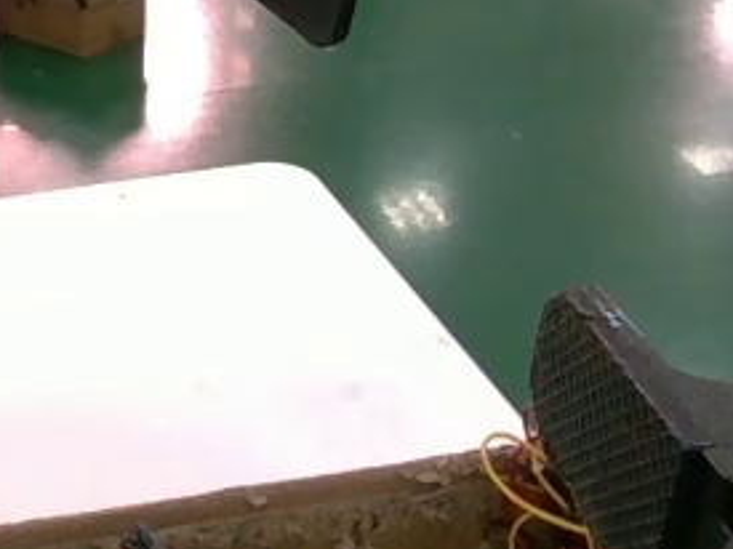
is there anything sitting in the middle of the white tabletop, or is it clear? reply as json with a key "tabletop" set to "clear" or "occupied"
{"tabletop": "clear"}

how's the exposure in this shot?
it's overexposed in places, with the white surface nearly blown out and bright glare on the floor.

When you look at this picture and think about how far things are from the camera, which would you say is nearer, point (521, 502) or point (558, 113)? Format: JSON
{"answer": "point (521, 502)"}

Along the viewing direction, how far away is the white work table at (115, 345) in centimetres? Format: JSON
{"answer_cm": 89.2}

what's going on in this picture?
a dark gripper finger with a grid-textured pad is near the corner of a bare white table, with a rough brown edge and some yellow wire in front and a shiny green floor behind.

